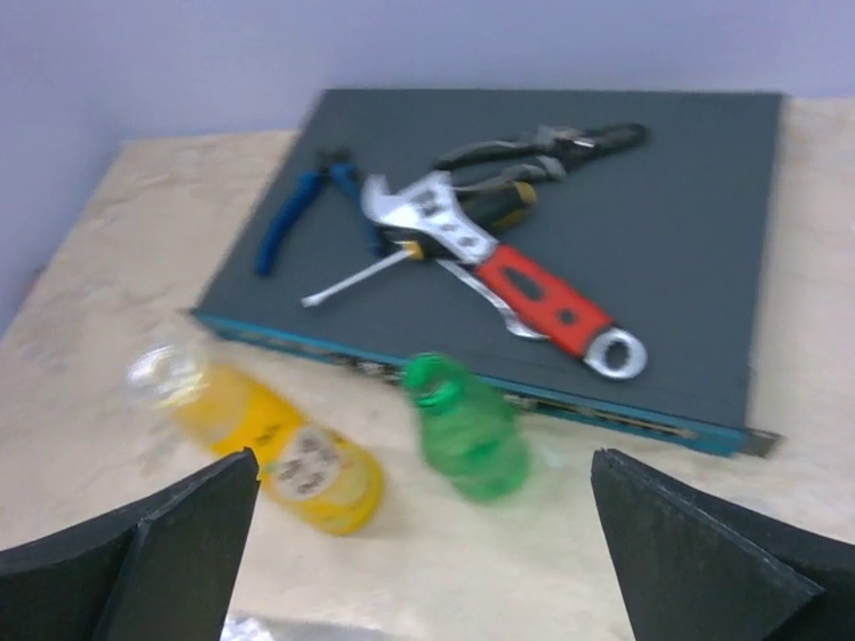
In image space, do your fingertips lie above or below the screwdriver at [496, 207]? The fingertips appear below the screwdriver at [496, 207] in the image.
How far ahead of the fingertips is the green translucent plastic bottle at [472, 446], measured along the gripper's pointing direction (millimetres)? That'd be 105 millimetres.
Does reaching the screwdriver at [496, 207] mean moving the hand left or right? Easy: right.
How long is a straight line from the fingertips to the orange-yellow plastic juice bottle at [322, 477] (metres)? I'd put it at 0.212 metres.
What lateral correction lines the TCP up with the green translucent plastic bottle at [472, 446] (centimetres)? It comes to 2.5 centimetres to the right.
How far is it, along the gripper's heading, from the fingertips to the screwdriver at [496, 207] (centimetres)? About 30.5 centimetres.
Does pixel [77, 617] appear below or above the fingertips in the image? In the image, pixel [77, 617] is below the fingertips.
